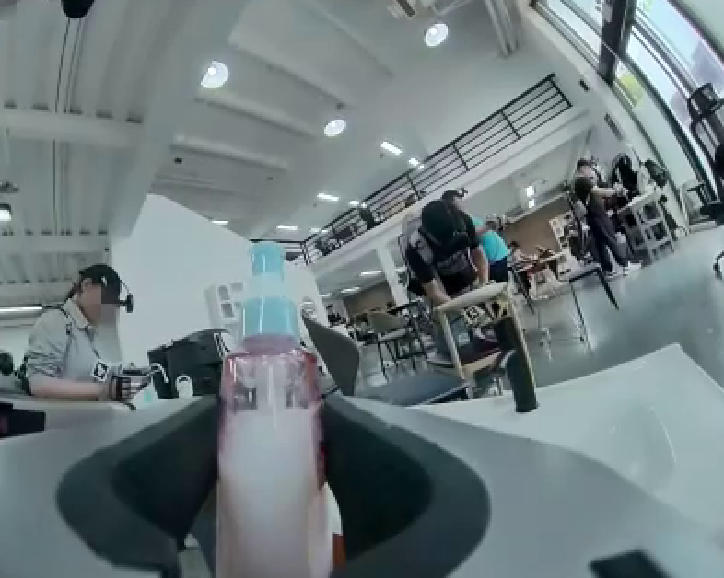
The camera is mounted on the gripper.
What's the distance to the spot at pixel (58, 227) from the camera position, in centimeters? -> 178.0 cm
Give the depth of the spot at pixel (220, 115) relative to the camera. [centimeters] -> 450.9 cm
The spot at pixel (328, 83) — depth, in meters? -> 5.152 m
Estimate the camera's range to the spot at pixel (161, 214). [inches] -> 122.4 in
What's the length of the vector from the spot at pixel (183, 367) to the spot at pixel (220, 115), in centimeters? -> 504.9 cm
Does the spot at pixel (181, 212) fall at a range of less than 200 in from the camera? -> yep
